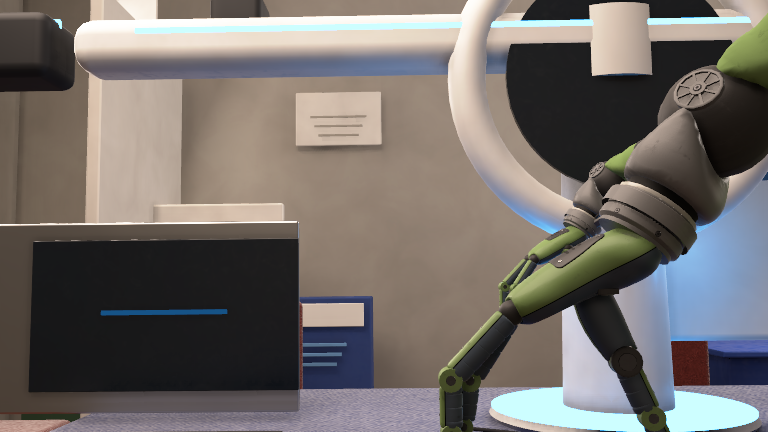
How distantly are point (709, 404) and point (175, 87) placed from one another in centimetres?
344.6

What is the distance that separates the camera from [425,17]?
1.745m

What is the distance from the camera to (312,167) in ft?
15.522

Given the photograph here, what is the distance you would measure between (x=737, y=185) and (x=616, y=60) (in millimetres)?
395

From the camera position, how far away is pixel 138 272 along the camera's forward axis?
1.855 m

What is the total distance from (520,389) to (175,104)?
2.863m

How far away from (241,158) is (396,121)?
103.3cm

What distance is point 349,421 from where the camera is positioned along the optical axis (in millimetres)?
1775

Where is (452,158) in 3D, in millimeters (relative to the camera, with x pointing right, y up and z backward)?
(441, 370, -4718)

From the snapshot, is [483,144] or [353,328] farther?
[353,328]

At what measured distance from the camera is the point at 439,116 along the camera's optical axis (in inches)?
186.80

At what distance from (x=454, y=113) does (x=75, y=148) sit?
3.754 m

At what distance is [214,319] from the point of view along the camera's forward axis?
184.1 centimetres

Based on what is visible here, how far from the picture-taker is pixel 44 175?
4.761 m

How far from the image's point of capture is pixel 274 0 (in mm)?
4837

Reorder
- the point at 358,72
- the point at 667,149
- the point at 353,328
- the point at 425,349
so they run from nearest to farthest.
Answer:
the point at 667,149
the point at 358,72
the point at 353,328
the point at 425,349

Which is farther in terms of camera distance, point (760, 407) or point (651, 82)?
point (760, 407)

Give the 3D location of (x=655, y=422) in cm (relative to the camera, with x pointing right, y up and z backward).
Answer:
(18.5, -14.0, -49.8)

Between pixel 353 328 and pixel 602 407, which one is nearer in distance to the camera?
pixel 602 407

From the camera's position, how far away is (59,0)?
486.6cm

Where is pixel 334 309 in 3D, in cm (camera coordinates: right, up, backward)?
(-25.6, -48.4, -379.1)

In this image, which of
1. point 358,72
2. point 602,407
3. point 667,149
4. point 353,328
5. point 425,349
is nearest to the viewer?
point 667,149

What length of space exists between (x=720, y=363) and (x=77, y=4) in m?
4.405
